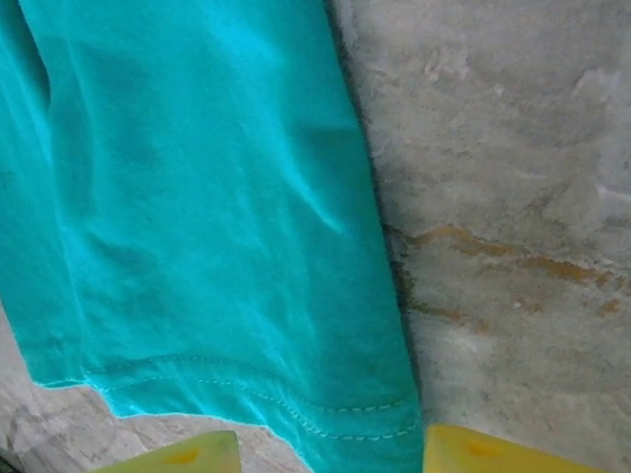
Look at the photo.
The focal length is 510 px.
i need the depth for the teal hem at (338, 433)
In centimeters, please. 10.4 centimeters
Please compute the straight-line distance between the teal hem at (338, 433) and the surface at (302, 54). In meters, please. 0.075 meters
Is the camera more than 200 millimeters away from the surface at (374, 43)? no
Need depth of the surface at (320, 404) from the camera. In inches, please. 4.1 inches
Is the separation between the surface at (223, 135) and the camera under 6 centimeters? no
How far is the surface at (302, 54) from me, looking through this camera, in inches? 3.6 inches
